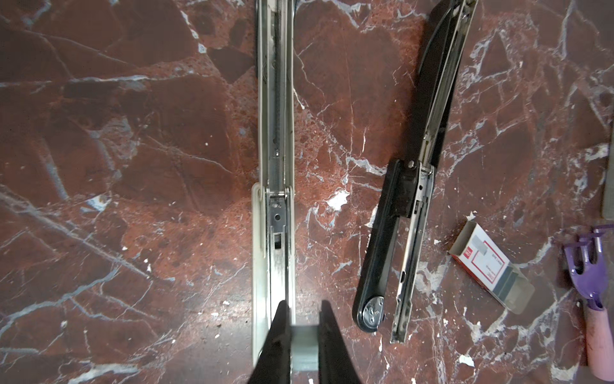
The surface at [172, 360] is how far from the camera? I'd say 16.4 cm.
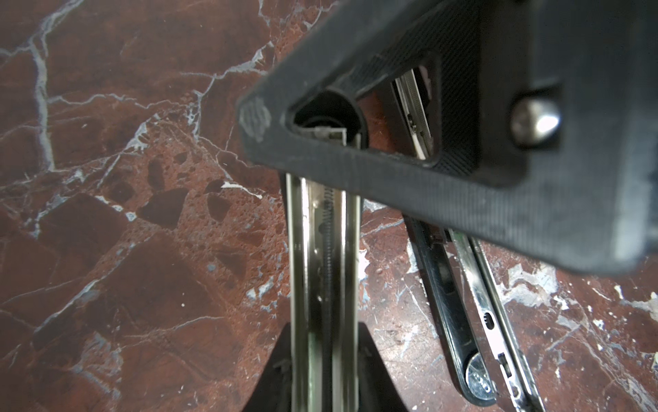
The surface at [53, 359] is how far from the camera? I'd say 13.8 cm.
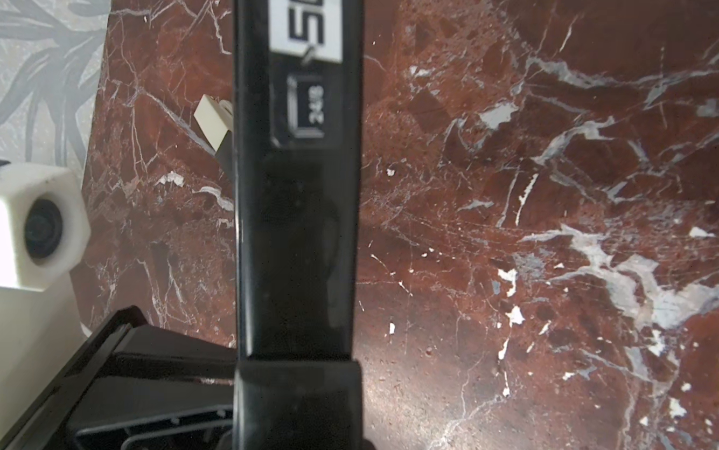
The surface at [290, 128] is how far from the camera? I'd say 7.0 cm.
